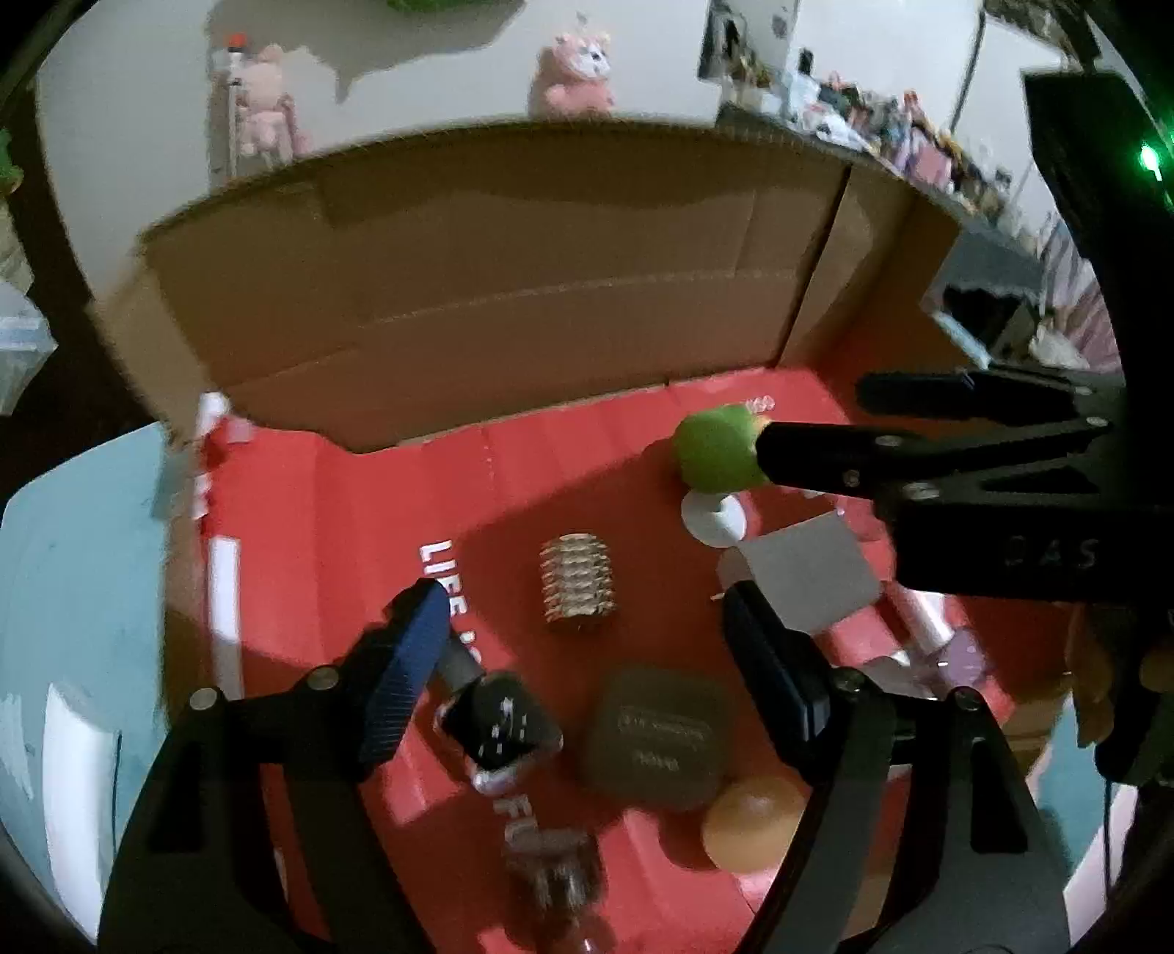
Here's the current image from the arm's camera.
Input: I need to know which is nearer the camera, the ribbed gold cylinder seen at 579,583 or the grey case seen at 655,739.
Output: The grey case is nearer the lens.
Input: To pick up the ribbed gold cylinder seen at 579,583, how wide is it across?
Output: 2.5 cm, roughly.
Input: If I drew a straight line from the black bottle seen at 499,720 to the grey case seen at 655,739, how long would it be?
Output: Straight line: 4.9 cm.
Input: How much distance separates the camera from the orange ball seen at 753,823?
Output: 10.6 cm.
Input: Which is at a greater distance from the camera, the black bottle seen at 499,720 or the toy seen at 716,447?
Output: The toy is the farther one.
